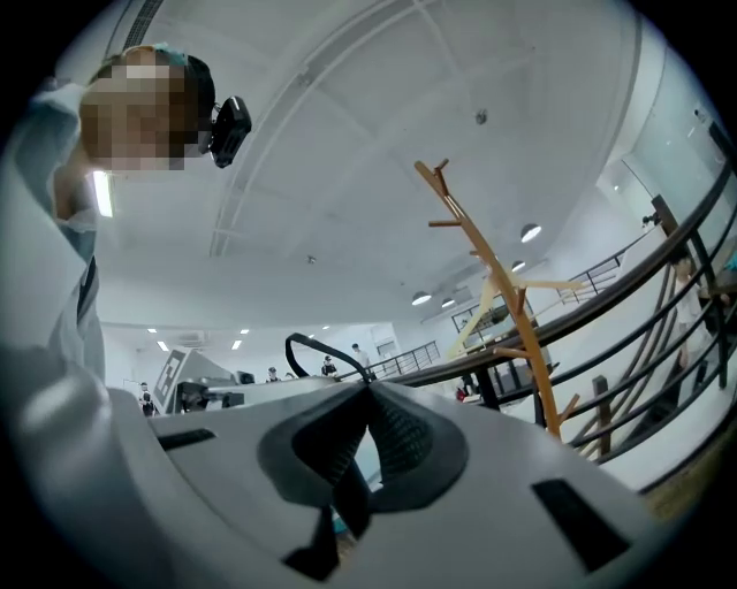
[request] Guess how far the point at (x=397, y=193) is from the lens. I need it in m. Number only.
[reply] 2.76
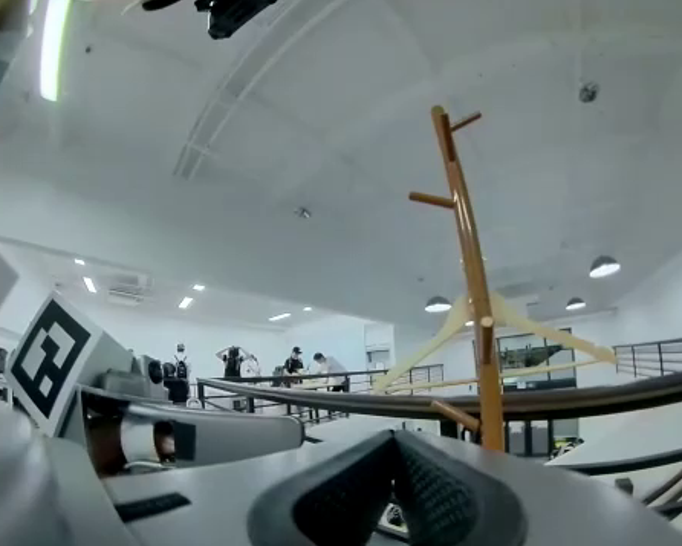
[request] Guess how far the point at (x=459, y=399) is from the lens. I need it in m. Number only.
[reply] 0.54
